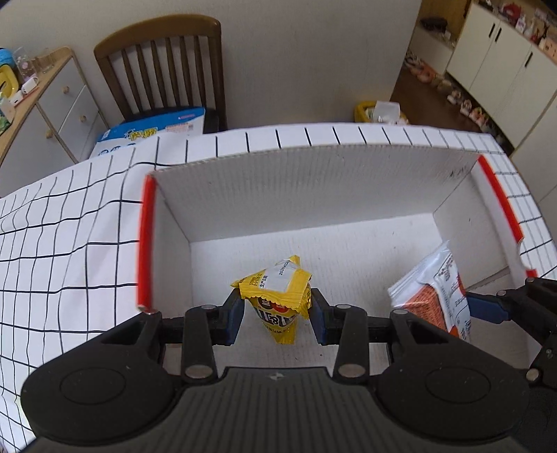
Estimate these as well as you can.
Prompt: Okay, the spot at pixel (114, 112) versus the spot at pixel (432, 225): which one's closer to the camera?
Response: the spot at pixel (432, 225)

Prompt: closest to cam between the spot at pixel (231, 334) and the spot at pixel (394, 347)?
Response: the spot at pixel (394, 347)

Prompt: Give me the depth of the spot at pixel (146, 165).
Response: about 26.7 centimeters

